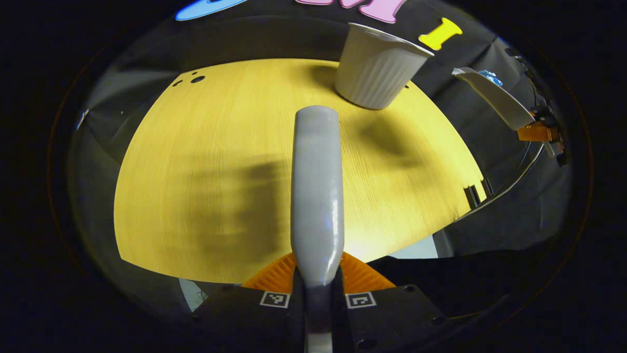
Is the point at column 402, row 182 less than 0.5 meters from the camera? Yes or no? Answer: Yes.
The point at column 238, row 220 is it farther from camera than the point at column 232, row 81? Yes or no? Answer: No.
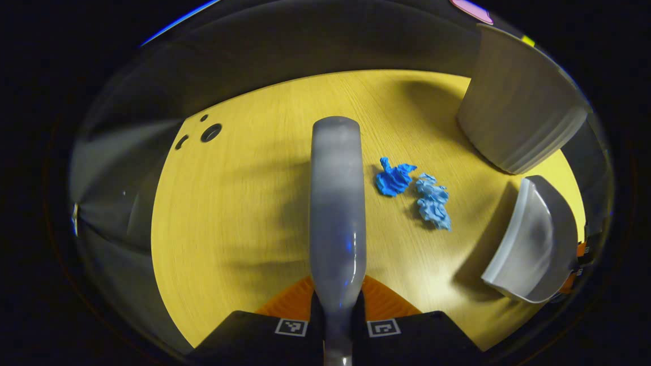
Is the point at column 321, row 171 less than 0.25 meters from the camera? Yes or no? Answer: Yes.
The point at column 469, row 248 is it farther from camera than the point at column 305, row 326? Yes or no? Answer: Yes.
